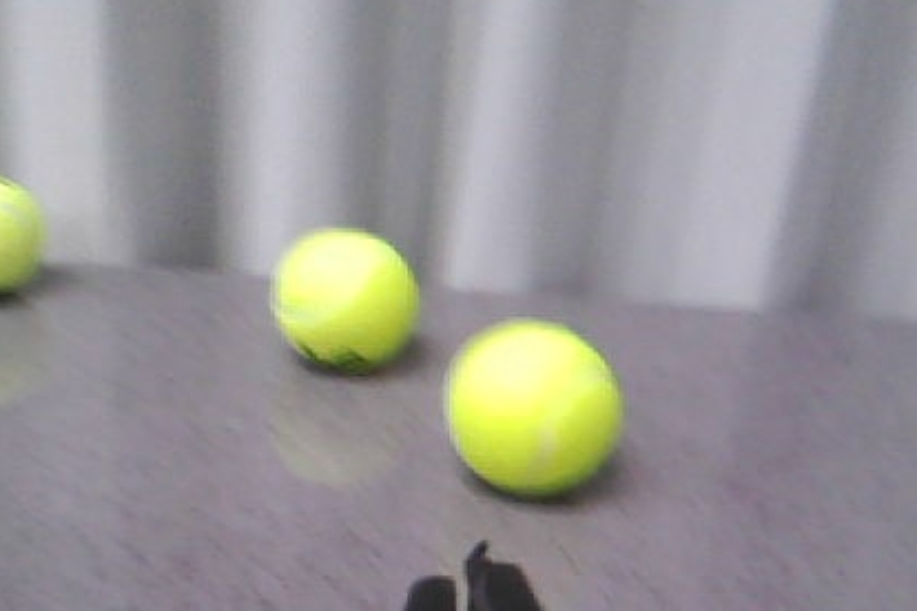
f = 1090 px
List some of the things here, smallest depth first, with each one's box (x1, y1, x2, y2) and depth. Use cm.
yellow tennis ball: [445, 319, 622, 498], 39.9 cm
yellow tennis ball: [270, 228, 421, 372], 49.9 cm

